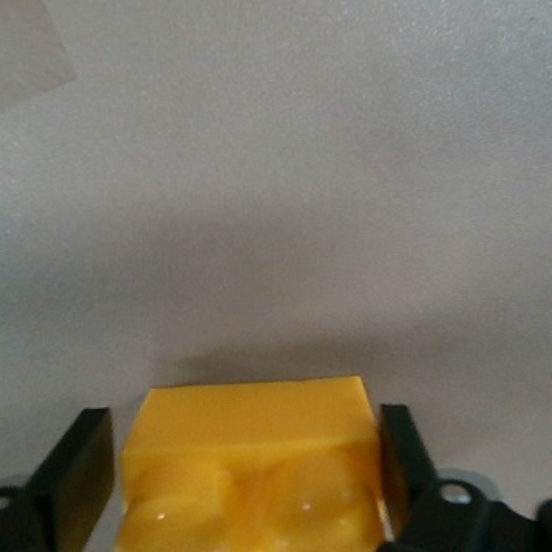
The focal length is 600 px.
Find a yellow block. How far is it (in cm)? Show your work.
Pixel: (254, 471)
Opposite edges: (120, 472), (378, 472)
Size in pixels = 378 - 120 = 258 px
Physical size ≈ 5.9 cm
Distance = focal length · physical size / size in pixels = 600 · 5.9 / 258 = 13.7 cm
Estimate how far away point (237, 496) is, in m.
0.137
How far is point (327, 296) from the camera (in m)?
0.174
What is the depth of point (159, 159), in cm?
16.9
